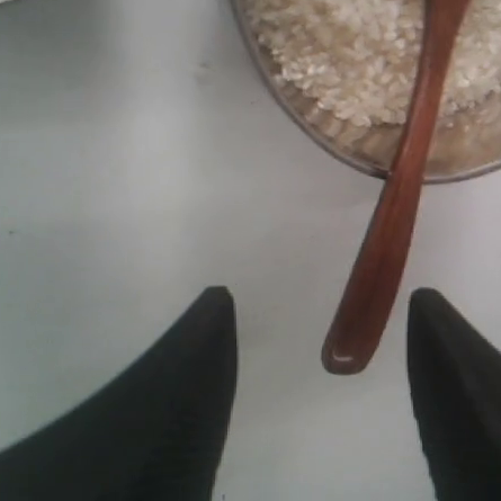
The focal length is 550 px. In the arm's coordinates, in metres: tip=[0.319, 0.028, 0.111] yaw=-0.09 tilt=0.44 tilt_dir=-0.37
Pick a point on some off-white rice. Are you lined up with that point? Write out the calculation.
Off-white rice: pixel (337, 27)
Going straight down, the gripper lands at: (200, 167)
Offset right in the picture: about 0.030 m
Offset up in the picture: about 0.057 m
Picture right, in the arm's axes = (cos(yaw), sin(yaw)) = (cos(-0.09), sin(-0.09)) = (0.996, -0.090)
Picture up, in the arm's axes = (-sin(yaw), cos(yaw)) = (0.090, 0.996)
Move = offset right * picture right + offset up * picture up = 0.030 * (0.996, -0.090) + 0.057 * (0.090, 0.996) = (0.035, 0.054) m
New position = tip + move = (0.319, 0.028) + (0.035, 0.054) = (0.354, 0.082) m
Distance to move = sqrt(0.035^2 + 0.054^2) = 0.064 m
Lined up (within 0.02 m)? 0.064 >= 0.02, so no
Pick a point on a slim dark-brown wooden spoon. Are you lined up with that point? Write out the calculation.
Slim dark-brown wooden spoon: pixel (397, 203)
Going straight down, the gripper lands at: (200, 167)
Offset right in the picture: about 0.037 m
Offset up in the picture: about 0.015 m (measured parallel to the ground, though from here the point appears below the landing spot)
Picture right, in the arm's axes = (cos(yaw), sin(yaw)) = (cos(-0.09), sin(-0.09)) = (0.996, -0.090)
Picture up, in the arm's axes = (-sin(yaw), cos(yaw)) = (0.090, 0.996)
Move = offset right * picture right + offset up * picture up = 0.037 * (0.996, -0.090) + 0.015 * (0.090, 0.996) = (0.038, 0.012) m
New position = tip + move = (0.319, 0.028) + (0.038, 0.012) = (0.357, 0.040) m
Distance to move = sqrt(0.038^2 + 0.012^2) = 0.040 m
Lined up (within 0.02 m)? 0.040 >= 0.02, so no
